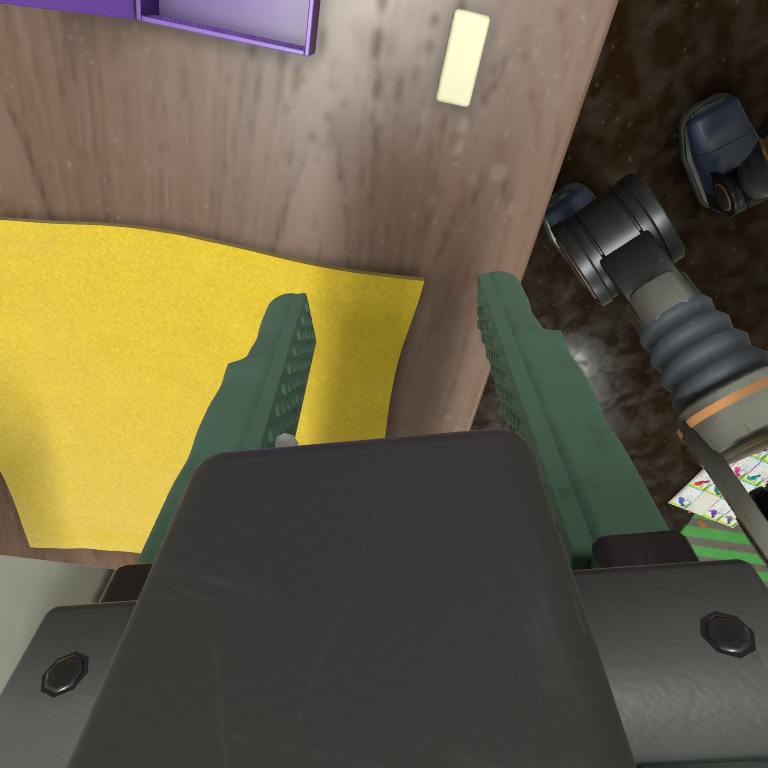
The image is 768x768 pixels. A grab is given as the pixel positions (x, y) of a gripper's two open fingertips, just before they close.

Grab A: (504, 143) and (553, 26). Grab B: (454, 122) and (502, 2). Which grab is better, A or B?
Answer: B

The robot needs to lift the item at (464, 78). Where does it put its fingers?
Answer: [[418, 50], [502, 67]]

